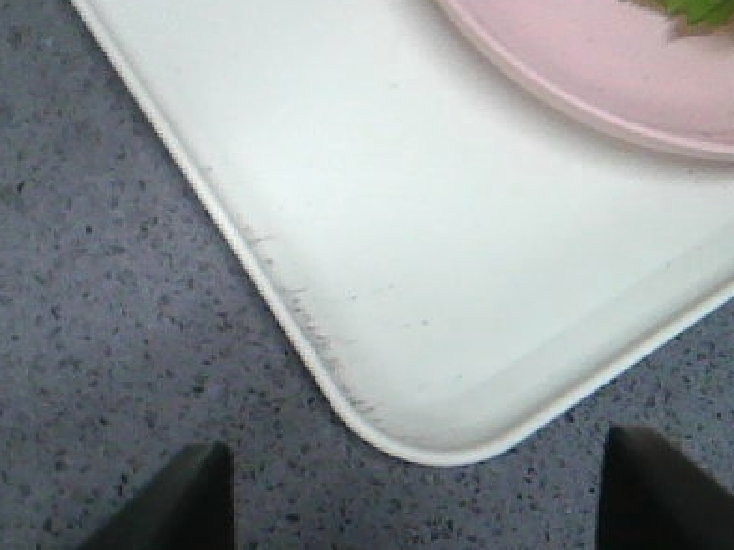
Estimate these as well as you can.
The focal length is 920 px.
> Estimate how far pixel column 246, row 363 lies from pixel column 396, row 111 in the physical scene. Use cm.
9 centimetres
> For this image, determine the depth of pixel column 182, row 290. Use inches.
10 inches
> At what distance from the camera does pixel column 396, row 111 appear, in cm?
28 centimetres
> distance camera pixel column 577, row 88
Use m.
0.28 metres
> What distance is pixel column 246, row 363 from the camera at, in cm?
25 centimetres
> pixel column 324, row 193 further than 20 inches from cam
No
